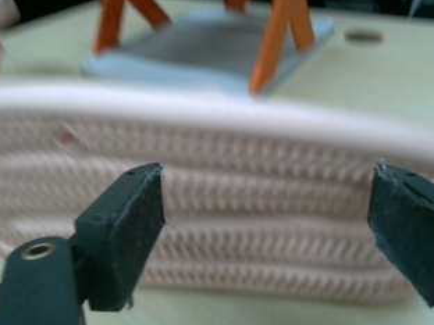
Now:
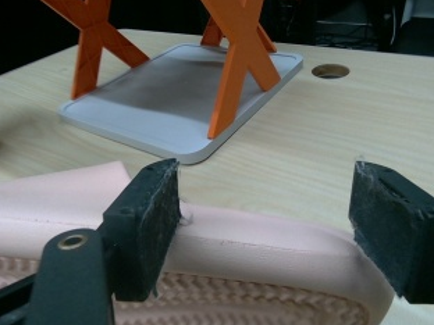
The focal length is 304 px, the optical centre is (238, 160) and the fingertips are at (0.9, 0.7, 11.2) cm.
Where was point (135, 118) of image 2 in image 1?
[167, 74]
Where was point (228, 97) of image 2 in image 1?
[271, 51]
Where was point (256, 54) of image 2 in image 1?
[299, 9]
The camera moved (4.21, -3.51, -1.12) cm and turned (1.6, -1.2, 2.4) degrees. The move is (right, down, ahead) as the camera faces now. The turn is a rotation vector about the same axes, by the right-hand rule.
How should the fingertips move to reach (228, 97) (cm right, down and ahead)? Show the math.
Same point in image 1: (271, 51)
Lens distortion: small
With the camera's turn undone = (271, 51) rotated by (-1.6, 1.2, -2.4) degrees = (273, 59)
Disparity in x = 273 − 228 = 45 px
Pixels from centre = 273 − 238 = 35 px
Depth = (focal length × move right − pixels from centre × move ahead) ÷ disparity = (304 × 4.21 − 35 × (-1.12)) ÷ 45 = (1279.84 − (-39.2)) ÷ 45 = 1319.04 ÷ 45 = 29.3 cm
Right of the camera = (x − centre x) × depth ÷ focal length = (228 − 238) × 29.3 ÷ 304 = -1.0 cm
Down from the camera = (y − centre y) × depth ÷ focal length = (97 − 160) × 29.3 ÷ 304 = -6.1 cm
From the fingertips = (right, down, depth) − fingertips = (-1.0, -6.1, 29.3) − (0.9, 0.7, 11.2) = (-1.9, -6.8, 18.1) cm
Between the fingers? no
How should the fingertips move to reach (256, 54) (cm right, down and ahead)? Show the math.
Same point in image 1: (299, 9)
Lens distortion: small
With the camera's turn undone = (299, 9) rotated by (-1.6, 1.2, -2.4) degrees = (299, 16)
Disparity in x = 299 − 256 = 43 px
Pixels from centre = 299 − 238 = 61 px
Depth = (focal length × move right − pixels from centre × move ahead) ÷ disparity = (304 × 4.21 − 61 × (-1.12)) ÷ 43 = (1279.84 − (-68.32)) ÷ 43 = 1348.16 ÷ 43 = 31.4 cm
Right of the camera = (x − centre x) × depth ÷ focal length = (256 − 238) × 31.4 ÷ 304 = 1.9 cm
Down from the camera = (y − centre y) × depth ÷ focal length = (54 − 160) × 31.4 ÷ 304 = -10.9 cm
From the fingertips = (right, down, depth) − fingertips = (1.9, -10.9, 31.4) − (0.9, 0.7, 11.2) = (1.0, -11.6, 20.2) cm
Between the fingers? no
